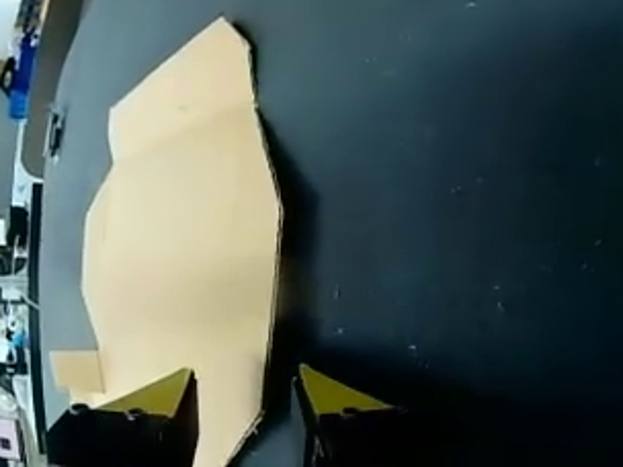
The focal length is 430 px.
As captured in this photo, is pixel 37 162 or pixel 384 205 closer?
pixel 384 205

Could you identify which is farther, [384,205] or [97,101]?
[97,101]

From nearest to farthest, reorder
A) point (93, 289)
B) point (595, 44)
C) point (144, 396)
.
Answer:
point (595, 44)
point (144, 396)
point (93, 289)

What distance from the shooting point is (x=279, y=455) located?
12.8 cm

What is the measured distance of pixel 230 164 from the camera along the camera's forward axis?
156mm

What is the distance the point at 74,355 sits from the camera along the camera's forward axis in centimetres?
28.3

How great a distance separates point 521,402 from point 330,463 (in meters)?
0.038

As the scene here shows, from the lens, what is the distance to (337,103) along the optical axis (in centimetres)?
11.8

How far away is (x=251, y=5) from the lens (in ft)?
0.516

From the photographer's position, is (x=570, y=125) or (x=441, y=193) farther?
(x=441, y=193)

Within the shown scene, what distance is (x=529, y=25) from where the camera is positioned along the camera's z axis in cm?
7.4

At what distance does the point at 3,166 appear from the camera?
94.12 inches

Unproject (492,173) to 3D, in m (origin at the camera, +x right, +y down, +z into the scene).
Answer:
(0.037, -0.012, 0.082)

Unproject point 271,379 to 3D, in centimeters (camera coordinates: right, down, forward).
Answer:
(-1.2, 4.7, 13.3)

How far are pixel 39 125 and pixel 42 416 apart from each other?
118.9 cm

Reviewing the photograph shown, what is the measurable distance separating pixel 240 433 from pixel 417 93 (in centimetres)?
11.9

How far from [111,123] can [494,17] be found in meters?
0.281

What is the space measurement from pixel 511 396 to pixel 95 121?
41.0 cm

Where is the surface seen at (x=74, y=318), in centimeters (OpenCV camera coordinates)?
(-24.3, 9.1, 39.6)

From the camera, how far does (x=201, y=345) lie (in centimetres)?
16.2

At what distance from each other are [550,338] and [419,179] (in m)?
0.046

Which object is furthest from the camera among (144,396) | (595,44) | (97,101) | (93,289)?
(97,101)

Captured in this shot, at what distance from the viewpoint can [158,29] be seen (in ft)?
0.798
